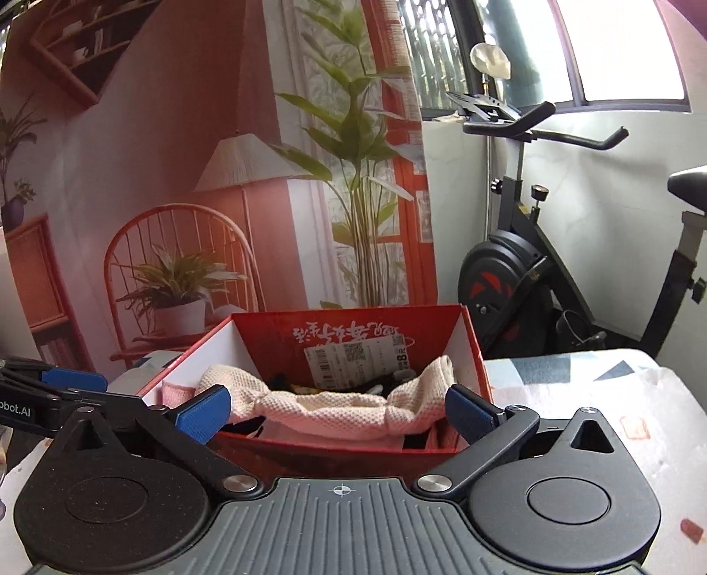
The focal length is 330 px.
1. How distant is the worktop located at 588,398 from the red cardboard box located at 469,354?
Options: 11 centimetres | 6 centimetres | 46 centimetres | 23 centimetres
23 centimetres
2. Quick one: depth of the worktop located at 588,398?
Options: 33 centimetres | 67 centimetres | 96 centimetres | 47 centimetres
33 centimetres
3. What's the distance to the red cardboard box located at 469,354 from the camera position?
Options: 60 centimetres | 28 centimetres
28 centimetres
